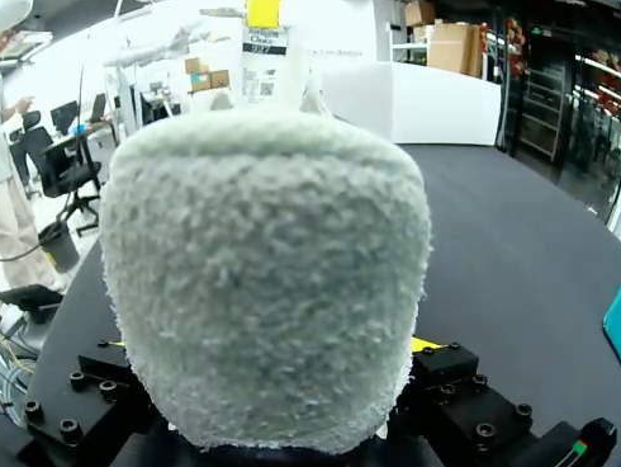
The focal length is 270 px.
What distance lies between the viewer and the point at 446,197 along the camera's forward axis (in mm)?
266

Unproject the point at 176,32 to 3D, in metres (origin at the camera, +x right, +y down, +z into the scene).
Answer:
(-0.715, -1.155, 1.062)

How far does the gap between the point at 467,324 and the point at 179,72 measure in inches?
178.50

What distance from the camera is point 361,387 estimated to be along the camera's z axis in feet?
0.171

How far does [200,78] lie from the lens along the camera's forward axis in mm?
3344

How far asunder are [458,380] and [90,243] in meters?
2.110

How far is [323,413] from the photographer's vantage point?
50 millimetres

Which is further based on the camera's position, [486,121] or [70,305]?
[486,121]

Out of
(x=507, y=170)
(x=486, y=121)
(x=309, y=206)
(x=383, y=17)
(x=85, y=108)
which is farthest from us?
(x=383, y=17)

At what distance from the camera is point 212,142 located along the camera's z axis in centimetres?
4.0

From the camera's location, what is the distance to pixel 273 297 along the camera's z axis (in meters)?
0.044

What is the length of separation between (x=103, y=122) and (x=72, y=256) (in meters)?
1.067

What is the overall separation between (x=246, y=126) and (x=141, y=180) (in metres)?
0.020

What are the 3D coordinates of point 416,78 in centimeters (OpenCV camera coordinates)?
(18.2, -25.4, 36.6)

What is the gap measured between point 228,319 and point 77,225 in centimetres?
241.3

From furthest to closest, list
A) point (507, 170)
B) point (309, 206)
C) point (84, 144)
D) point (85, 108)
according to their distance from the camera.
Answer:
point (85, 108), point (84, 144), point (507, 170), point (309, 206)

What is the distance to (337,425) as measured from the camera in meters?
0.052

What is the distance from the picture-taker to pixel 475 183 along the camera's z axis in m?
0.306

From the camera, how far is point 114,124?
1625mm

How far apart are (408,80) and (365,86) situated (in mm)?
106

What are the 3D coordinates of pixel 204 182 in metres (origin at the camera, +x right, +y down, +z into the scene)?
(-0.016, -0.008, 0.039)

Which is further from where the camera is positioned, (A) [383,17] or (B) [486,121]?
(A) [383,17]
